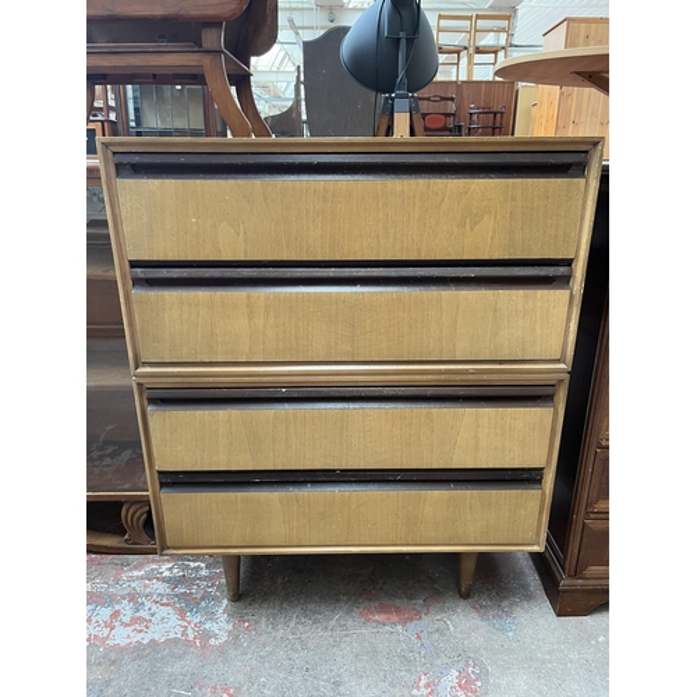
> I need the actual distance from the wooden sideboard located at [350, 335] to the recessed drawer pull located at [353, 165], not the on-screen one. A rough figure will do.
274mm
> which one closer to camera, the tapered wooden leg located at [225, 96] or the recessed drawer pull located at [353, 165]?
the recessed drawer pull
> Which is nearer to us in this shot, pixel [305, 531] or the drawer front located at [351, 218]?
the drawer front located at [351, 218]
